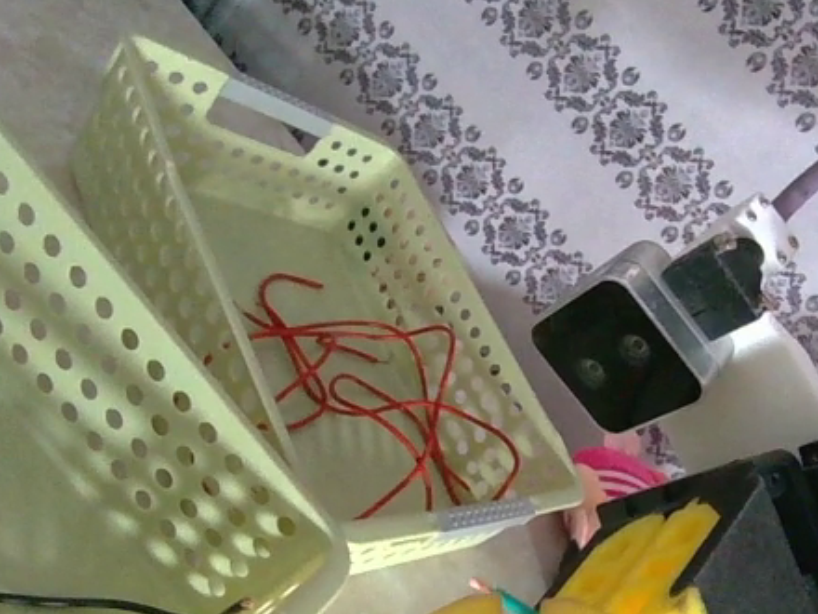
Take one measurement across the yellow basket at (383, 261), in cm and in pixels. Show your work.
True span ≈ 30.6 cm
Opposite edges: (130, 41), (502, 528)
Apparent span = √((502 - 130)² + (528 - 41)²) = 613 px
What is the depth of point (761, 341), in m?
0.192
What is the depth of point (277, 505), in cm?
26.4
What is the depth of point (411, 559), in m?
0.408
